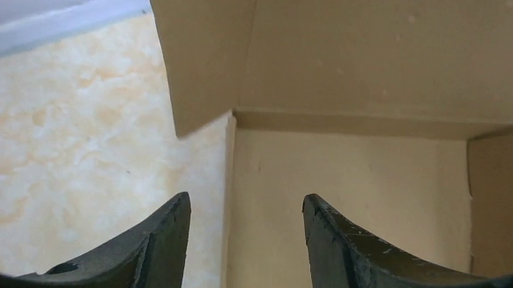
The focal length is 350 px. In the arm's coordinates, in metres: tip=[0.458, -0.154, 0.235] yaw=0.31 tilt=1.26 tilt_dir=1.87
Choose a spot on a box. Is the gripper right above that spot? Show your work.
Box: pixel (359, 185)
Going straight down, the gripper lands at: (243, 255)
Offset right in the image ≈ 0.119 m
Offset up in the image ≈ 0.071 m
Image right, in the arm's axes = (cos(yaw), sin(yaw)) = (cos(0.31), sin(0.31)) = (0.952, 0.305)
Image up, in the arm's axes = (-sin(yaw), cos(yaw)) = (-0.305, 0.952)
Move = offset right × image right + offset up × image up = 0.119 × (0.952, 0.305) + 0.071 × (-0.305, 0.952) = (0.092, 0.104) m
Goal = tip + move = (0.458, -0.154) + (0.092, 0.104) = (0.550, -0.050) m
Length of the move = √(0.092² + 0.104²) = 0.139 m
Lined up (within 0.02 m)? 0.139 ≥ 0.02, so no
